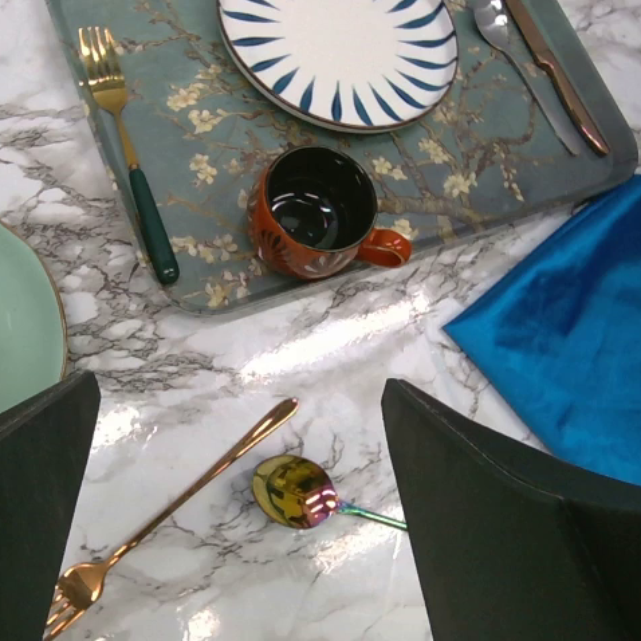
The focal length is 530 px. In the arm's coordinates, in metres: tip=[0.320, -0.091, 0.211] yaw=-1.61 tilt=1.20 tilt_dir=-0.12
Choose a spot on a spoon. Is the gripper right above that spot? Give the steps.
Spoon: pixel (294, 490)
Spot straight below the gripper: (184, 448)
Gap right in the picture ≈ 0.060 m
Gap up in the picture ≈ -0.026 m
Picture right, in the arm's axes = (cos(yaw), sin(yaw)) = (cos(-1.61), sin(-1.61)) = (-0.039, -0.999)
Picture up, in the arm's axes = (-sin(yaw), cos(yaw)) = (0.999, -0.039)
Move = gap right × picture right + gap up × picture up = 0.060 × (-0.039, -0.999) + (-0.026) × (0.999, -0.039) = (-0.028, -0.059) m
New position = tip + move = (0.320, -0.091) + (-0.028, -0.059) = (0.292, -0.150) m
Distance to move = √((-0.028)² + (-0.059)²) = 0.065 m
Lined up (within 0.02 m)? 0.065 ≥ 0.02, so no
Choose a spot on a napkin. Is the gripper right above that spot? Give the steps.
Napkin: pixel (577, 335)
Spot straight below the gripper: (184, 448)
Gap right in the picture ≈ 0.301 m
Gap up in the picture ≈ 0.088 m
Picture right, in the arm's axes = (cos(yaw), sin(yaw)) = (cos(-1.61), sin(-1.61)) = (-0.039, -0.999)
Picture up, in the arm's axes = (-sin(yaw), cos(yaw)) = (0.999, -0.039)
Move = gap right × picture right + gap up × picture up = 0.301 × (-0.039, -0.999) + 0.088 × (0.999, -0.039) = (0.076, -0.304) m
New position = tip + move = (0.320, -0.091) + (0.076, -0.304) = (0.396, -0.395) m
Distance to move = √(0.076² + (-0.304)²) = 0.313 m
Lined up (within 0.02 m)? 0.313 ≥ 0.02, so no
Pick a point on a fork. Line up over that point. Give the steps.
Fork: pixel (106, 78)
Spot straight below the gripper: (184, 448)
Gap right in the picture ≈ -0.067 m
Gap up in the picture ≈ 0.256 m
Picture right, in the arm's axes = (cos(yaw), sin(yaw)) = (cos(-1.61), sin(-1.61)) = (-0.039, -0.999)
Picture up, in the arm's axes = (-sin(yaw), cos(yaw)) = (0.999, -0.039)
Move = gap right × picture right + gap up × picture up = -0.067 × (-0.039, -0.999) + 0.256 × (0.999, -0.039) = (0.258, 0.057) m
New position = tip + move = (0.320, -0.091) + (0.258, 0.057) = (0.578, -0.034) m
Distance to move = √(0.258² + 0.057²) = 0.264 m
Lined up before moving (within 0.02 m)? 0.264 ≥ 0.02, so no
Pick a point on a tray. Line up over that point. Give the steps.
Tray: pixel (484, 164)
Spot straight below the gripper: (184, 448)
Gap right in the picture ≈ 0.237 m
Gap up in the picture ≈ 0.231 m
Picture right, in the arm's axes = (cos(yaw), sin(yaw)) = (cos(-1.61), sin(-1.61)) = (-0.039, -0.999)
Picture up, in the arm's axes = (-sin(yaw), cos(yaw)) = (0.999, -0.039)
Move = gap right × picture right + gap up × picture up = 0.237 × (-0.039, -0.999) + 0.231 × (0.999, -0.039) = (0.222, -0.246) m
New position = tip + move = (0.320, -0.091) + (0.222, -0.246) = (0.542, -0.337) m
Distance to move = √(0.222² + (-0.246)²) = 0.331 m
Lined up before moving (within 0.02 m)? 0.331 ≥ 0.02, so no
